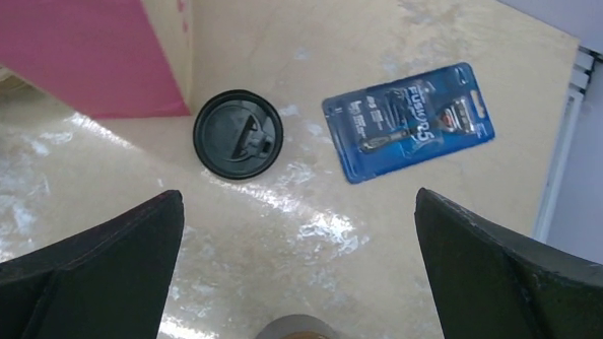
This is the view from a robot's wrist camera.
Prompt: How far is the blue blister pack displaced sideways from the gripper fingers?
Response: 12.0 centimeters right.

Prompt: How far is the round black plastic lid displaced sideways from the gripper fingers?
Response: 6.6 centimeters left.

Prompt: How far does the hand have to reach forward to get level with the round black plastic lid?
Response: 20.6 centimeters.

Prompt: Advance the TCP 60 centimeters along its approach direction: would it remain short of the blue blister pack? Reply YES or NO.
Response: NO.

